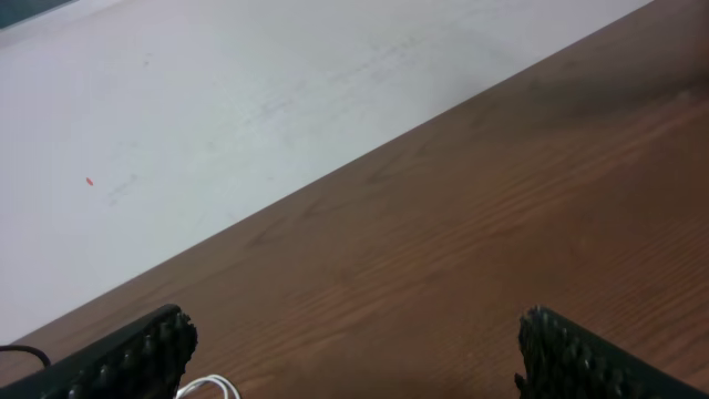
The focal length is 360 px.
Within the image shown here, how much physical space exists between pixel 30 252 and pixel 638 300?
738mm

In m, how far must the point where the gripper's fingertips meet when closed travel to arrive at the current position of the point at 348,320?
0.254

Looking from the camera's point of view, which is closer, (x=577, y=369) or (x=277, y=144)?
(x=577, y=369)

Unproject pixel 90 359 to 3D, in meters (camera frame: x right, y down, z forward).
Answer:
(-0.049, 0.029, 0.065)

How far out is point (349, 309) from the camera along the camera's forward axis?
34.8 centimetres

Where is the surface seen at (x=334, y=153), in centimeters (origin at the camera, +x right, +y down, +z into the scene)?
(-4.0, -8.1, 63.6)

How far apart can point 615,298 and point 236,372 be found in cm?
32.3

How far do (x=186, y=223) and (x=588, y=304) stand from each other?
0.560 metres

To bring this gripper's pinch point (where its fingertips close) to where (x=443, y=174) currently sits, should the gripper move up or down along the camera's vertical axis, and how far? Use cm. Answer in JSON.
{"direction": "up", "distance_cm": 6.8}

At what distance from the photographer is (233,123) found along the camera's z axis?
56.2 centimetres

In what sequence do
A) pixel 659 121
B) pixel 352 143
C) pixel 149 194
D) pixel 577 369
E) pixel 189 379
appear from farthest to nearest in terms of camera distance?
pixel 352 143 > pixel 149 194 > pixel 659 121 > pixel 189 379 > pixel 577 369

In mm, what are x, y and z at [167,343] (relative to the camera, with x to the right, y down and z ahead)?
(-47, 35, 88)

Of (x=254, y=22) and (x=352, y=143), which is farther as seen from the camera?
(x=352, y=143)

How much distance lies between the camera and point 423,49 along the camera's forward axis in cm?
62.4

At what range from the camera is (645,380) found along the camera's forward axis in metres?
0.060

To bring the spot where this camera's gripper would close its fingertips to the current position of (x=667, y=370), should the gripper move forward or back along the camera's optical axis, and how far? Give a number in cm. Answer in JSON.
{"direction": "forward", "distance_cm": 11.4}

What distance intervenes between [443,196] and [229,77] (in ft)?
1.181

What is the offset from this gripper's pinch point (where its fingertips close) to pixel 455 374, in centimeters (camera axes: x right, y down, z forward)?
(7.2, 9.1, 16.1)

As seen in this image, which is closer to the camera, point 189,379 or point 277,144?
point 189,379

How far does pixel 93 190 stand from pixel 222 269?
0.232 metres

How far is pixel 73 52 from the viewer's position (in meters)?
0.468

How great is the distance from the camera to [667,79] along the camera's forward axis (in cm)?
47.3

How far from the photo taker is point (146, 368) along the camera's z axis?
8.0 centimetres

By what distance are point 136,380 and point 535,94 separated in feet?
2.132

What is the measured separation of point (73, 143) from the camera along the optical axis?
0.501 meters

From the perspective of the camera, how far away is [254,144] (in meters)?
0.585

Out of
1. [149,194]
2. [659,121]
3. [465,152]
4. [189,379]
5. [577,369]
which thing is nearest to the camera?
[577,369]
